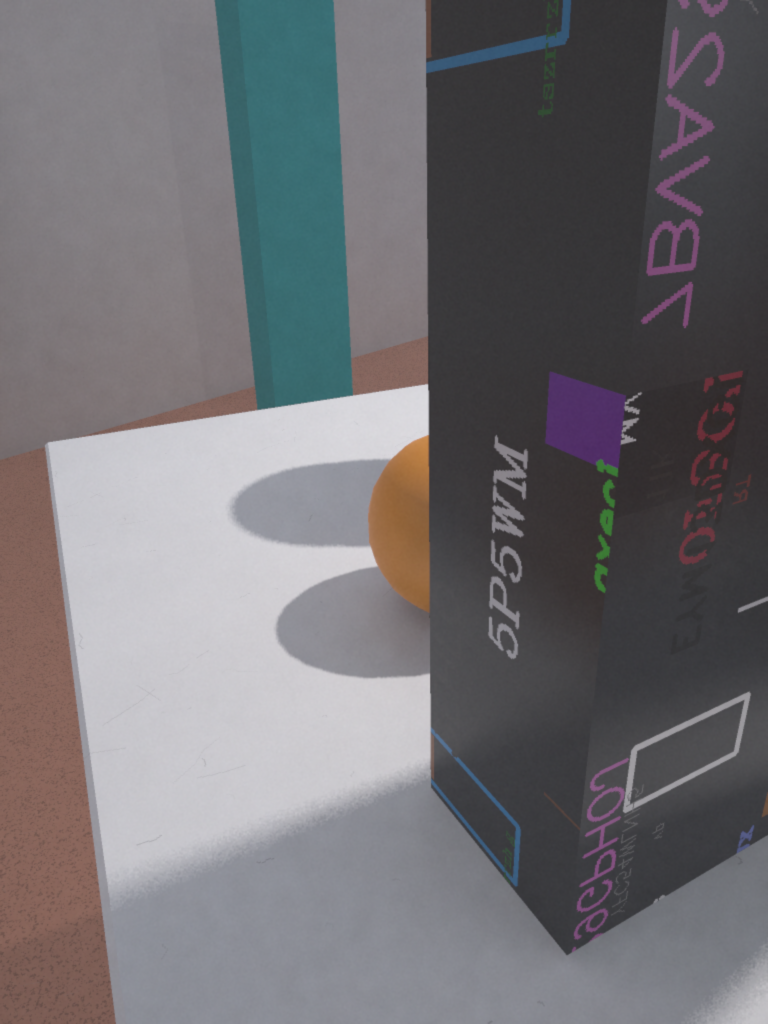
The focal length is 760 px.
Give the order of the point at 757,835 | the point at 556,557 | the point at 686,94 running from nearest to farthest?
the point at 686,94, the point at 556,557, the point at 757,835

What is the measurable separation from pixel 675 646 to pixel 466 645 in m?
0.044

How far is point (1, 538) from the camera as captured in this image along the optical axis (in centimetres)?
247.8

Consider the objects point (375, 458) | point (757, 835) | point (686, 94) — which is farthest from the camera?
point (375, 458)

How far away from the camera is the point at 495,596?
0.474ft

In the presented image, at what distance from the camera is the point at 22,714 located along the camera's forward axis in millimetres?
1670

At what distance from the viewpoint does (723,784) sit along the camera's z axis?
0.515 feet

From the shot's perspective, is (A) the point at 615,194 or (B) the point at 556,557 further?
(B) the point at 556,557

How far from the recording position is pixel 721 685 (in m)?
0.142

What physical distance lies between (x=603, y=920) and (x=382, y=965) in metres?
0.045

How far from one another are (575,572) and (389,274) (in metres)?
4.767

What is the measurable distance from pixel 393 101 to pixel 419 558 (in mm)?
4706

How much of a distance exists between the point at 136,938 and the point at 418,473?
0.143 meters

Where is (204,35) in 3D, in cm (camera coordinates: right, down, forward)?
(-79.2, -210.2, 335.9)

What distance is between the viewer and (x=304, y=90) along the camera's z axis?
2.133m

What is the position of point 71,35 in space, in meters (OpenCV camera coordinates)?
(-1.210, -1.845, 2.948)

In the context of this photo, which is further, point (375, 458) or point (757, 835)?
point (375, 458)

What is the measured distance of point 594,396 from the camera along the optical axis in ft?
0.356

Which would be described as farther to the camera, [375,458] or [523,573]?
[375,458]

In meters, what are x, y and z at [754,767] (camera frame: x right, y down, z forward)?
(0.078, 0.054, 0.161)

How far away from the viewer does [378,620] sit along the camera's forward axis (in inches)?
10.43

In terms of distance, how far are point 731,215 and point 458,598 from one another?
86 millimetres

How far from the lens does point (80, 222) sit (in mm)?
3158
